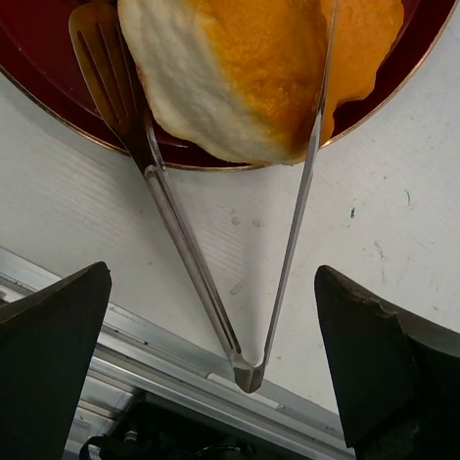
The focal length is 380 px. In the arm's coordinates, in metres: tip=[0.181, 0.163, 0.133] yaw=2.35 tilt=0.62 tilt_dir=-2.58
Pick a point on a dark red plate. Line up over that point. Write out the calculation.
Dark red plate: pixel (19, 26)
Going straight down, the gripper lands at: (191, 206)
Offset right in the picture: about -0.095 m
Offset up in the picture: about 0.107 m
Picture right, in the arm's axes = (cos(yaw), sin(yaw)) = (cos(2.35), sin(2.35)) = (-0.703, 0.711)
Picture up, in the arm's axes = (-sin(yaw), cos(yaw)) = (-0.711, -0.703)
Move = offset right * picture right + offset up * picture up = -0.095 * (-0.703, 0.711) + 0.107 * (-0.711, -0.703) = (-0.009, -0.143) m
New position = tip + move = (0.181, 0.163) + (-0.009, -0.143) = (0.172, 0.020) m
Length of the move = sqrt((-0.009)^2 + (-0.143)^2) = 0.143 m
Lined up before the move (within 0.02 m)? 0.143 >= 0.02, so no
